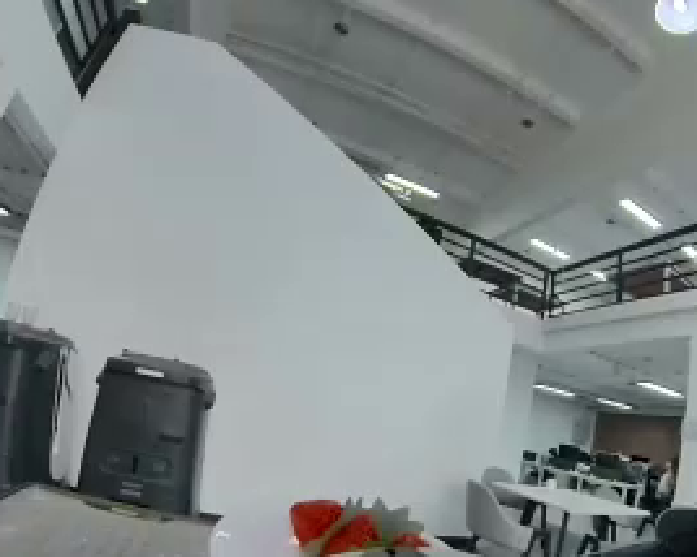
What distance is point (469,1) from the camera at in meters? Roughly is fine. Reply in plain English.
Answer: The range from the camera to point (469,1) is 4.4 meters.
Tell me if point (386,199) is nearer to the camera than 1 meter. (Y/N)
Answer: N
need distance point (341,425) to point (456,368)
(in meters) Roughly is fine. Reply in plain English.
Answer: The 3D distance between point (341,425) and point (456,368) comes to 1.0 meters.
